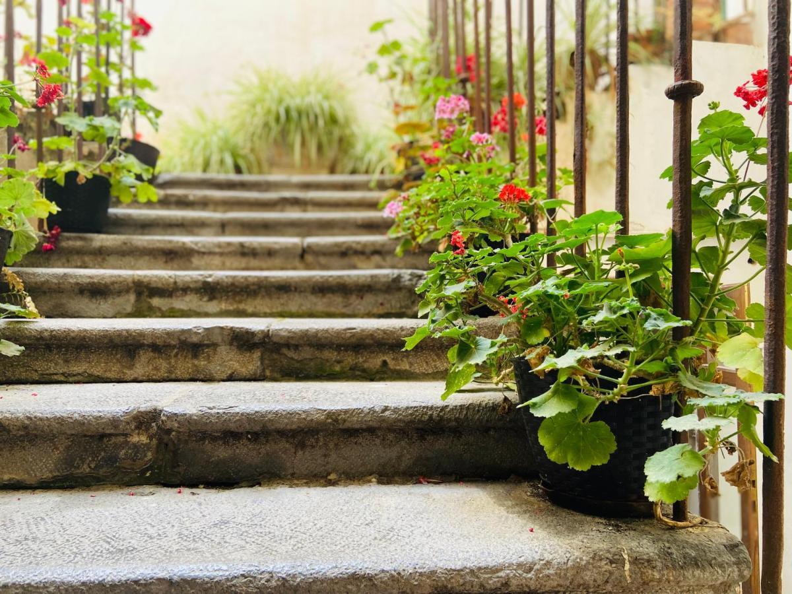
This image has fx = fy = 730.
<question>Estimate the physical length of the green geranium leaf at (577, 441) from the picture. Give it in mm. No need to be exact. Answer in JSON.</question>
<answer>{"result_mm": 110}</answer>
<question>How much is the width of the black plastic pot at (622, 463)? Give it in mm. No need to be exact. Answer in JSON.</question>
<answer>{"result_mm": 215}</answer>
